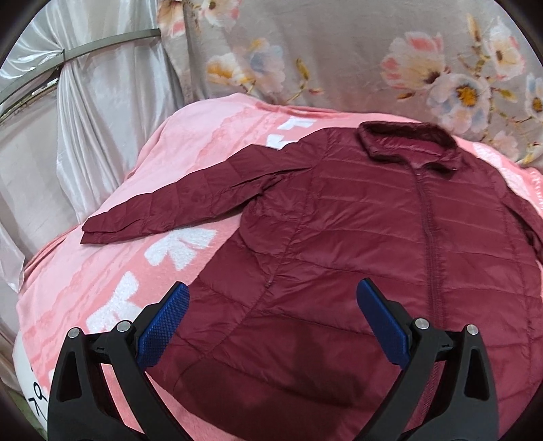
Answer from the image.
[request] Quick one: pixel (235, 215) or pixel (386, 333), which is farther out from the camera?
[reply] pixel (235, 215)
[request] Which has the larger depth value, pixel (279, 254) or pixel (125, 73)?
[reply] pixel (125, 73)
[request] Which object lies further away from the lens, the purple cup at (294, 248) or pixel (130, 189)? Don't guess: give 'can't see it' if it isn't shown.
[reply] can't see it
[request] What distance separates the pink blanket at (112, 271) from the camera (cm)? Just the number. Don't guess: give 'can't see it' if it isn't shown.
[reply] 24.7
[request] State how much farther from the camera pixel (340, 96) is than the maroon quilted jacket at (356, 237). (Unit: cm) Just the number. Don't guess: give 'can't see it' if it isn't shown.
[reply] 26.8
